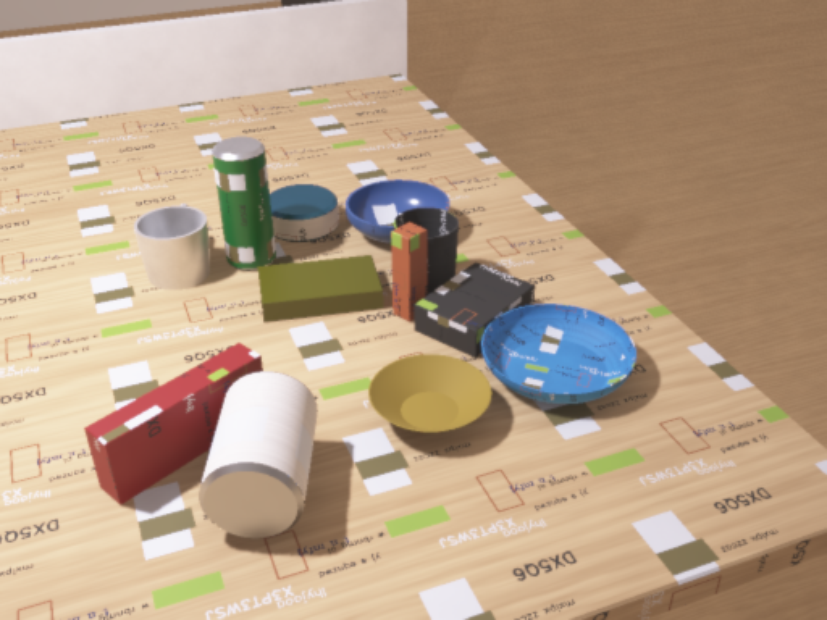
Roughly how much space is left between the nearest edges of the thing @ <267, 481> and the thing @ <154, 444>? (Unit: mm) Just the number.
6
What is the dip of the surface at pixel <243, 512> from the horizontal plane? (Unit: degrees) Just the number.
90
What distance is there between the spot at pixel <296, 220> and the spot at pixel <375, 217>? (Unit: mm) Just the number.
100
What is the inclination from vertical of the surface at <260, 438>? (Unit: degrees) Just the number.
80
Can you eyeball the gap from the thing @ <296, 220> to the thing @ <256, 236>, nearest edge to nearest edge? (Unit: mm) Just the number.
21
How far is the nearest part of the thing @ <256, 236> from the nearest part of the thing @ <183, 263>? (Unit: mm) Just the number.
15
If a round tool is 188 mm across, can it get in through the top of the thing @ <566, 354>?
No
